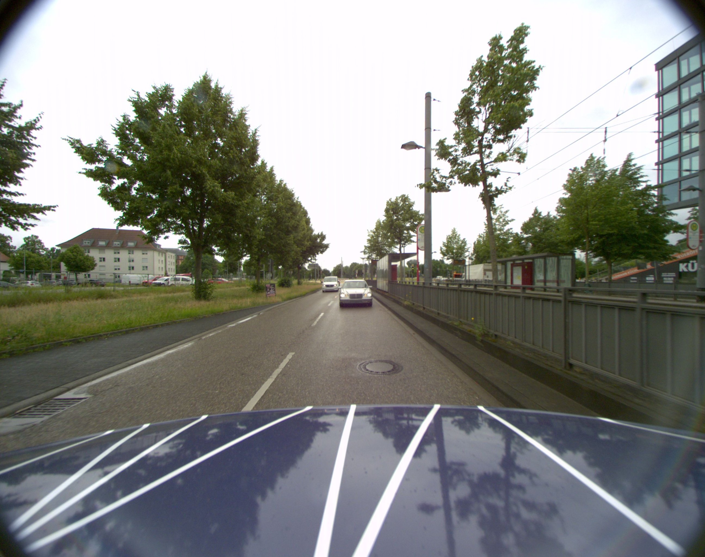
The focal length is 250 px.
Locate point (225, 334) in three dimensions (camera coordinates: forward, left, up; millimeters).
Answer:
(7917, 4094, -1693)

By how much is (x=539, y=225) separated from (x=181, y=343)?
138 ft

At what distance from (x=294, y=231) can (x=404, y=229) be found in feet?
45.6

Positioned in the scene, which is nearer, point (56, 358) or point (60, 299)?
point (56, 358)

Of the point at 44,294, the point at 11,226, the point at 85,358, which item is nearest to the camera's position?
the point at 85,358

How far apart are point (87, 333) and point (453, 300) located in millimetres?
9522

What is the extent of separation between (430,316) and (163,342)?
7.70 metres

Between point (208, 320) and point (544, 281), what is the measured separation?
22.4 m

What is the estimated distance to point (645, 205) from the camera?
21.4 metres

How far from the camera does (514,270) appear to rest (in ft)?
72.7

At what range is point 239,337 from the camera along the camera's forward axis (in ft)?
24.0

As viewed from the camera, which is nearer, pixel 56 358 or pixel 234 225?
pixel 56 358

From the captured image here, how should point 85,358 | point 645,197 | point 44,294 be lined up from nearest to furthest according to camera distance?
point 85,358
point 44,294
point 645,197

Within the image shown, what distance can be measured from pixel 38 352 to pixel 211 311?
6.03 metres

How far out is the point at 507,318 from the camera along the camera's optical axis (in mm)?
3897

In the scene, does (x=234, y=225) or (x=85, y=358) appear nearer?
(x=85, y=358)

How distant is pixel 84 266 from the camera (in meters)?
69.4

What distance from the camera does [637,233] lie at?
21961 mm

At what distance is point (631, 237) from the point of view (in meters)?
23.5

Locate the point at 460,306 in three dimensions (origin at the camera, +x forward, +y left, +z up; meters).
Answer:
(5.58, -2.39, -0.58)

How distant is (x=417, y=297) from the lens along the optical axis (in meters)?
9.22

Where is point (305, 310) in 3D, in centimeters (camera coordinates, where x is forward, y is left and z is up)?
(1323, 258, -154)

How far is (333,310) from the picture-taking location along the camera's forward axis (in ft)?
41.6
